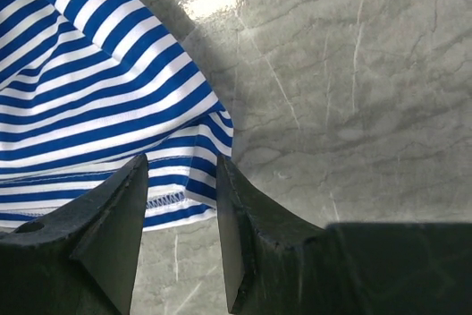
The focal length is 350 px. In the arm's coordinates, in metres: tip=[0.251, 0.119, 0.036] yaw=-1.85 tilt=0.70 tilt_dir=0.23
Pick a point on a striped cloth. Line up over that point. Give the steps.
Striped cloth: at (41, 77)
Where the gripper would land: (187, 158)
Offset right in the picture ≈ -0.080 m
Offset up in the picture ≈ 0.031 m
Picture right, in the arm's axes = (cos(yaw), sin(yaw)) = (cos(-1.85), sin(-1.85)) = (-0.276, -0.961)
Picture up, in the arm's axes = (-sin(yaw), cos(yaw)) = (0.961, -0.276)
Move = offset right × picture right + offset up × picture up = -0.080 × (-0.276, -0.961) + 0.031 × (0.961, -0.276) = (0.052, 0.068) m
Target = tip + move = (0.251, 0.119) + (0.052, 0.068) = (0.303, 0.187) m
Distance to move = √(0.052² + 0.068²) = 0.086 m
Lined up to begin with (within 0.02 m)? 0.086 ≥ 0.02, so no
